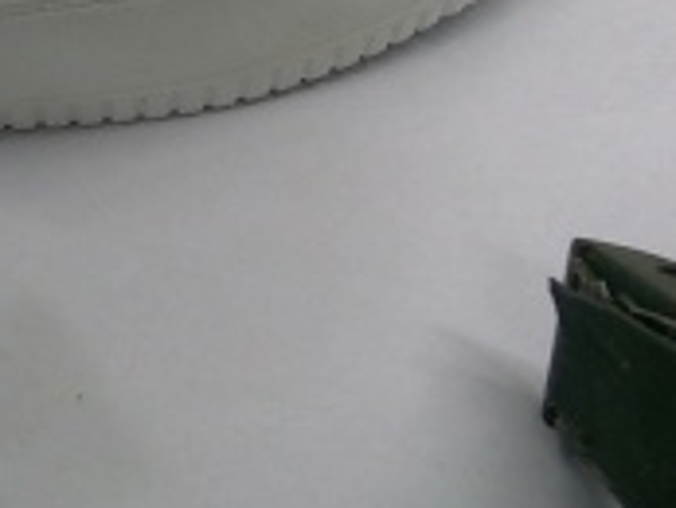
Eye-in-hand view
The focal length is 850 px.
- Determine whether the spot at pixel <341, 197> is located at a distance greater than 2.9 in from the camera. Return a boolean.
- true
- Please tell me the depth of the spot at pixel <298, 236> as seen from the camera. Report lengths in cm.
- approx. 12.2 cm
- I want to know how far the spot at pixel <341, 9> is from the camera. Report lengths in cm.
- approx. 13.0 cm
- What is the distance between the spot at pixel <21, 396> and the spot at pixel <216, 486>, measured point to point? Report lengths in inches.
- approx. 1.0 in
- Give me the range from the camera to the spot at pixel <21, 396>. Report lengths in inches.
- approx. 3.9 in
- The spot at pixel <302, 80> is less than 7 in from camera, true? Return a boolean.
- true
